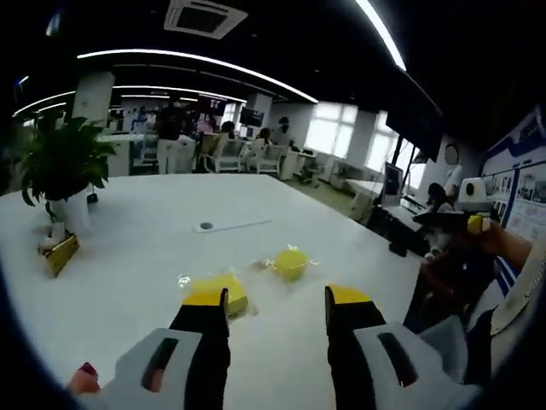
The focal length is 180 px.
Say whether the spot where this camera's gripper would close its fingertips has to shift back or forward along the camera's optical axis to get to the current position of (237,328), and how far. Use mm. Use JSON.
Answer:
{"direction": "forward", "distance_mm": 138}

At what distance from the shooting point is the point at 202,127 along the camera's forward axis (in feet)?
9.998

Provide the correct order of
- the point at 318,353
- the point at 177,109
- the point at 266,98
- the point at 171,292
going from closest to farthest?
1. the point at 318,353
2. the point at 171,292
3. the point at 177,109
4. the point at 266,98

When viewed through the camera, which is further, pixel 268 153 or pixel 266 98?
pixel 266 98

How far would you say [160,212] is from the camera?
542mm

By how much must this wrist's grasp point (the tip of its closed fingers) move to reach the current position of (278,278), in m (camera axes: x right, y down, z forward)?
(0.007, 0.127, 0.288)

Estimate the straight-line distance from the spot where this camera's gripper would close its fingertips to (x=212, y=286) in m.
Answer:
0.229

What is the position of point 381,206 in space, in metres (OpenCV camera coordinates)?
(0.566, 0.006, 0.856)

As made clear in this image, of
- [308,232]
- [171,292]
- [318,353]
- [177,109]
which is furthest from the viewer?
[177,109]

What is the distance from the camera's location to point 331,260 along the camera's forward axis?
1.726ft

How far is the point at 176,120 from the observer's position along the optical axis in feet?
7.101

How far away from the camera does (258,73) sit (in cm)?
357.5

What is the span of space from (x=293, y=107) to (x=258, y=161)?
433.0 centimetres

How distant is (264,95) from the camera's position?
5.934 meters

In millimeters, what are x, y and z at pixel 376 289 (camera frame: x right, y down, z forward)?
(288, 244, 421)

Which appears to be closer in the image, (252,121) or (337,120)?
(252,121)

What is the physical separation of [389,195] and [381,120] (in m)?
4.565

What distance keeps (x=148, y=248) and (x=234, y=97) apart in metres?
7.114

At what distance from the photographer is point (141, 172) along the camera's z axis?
250.7 centimetres

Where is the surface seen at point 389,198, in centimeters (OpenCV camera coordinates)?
(65.5, -3.8, 90.2)

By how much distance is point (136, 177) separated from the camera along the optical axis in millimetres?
765

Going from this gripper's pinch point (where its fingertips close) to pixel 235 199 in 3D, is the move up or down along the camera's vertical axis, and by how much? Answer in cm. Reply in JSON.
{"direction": "up", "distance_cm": 7.6}

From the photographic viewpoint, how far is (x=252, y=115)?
3.494 meters

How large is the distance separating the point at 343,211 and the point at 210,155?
2704 mm

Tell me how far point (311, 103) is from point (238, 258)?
6431 mm

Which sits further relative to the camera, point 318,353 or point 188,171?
point 188,171

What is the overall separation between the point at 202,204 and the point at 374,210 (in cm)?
98.9
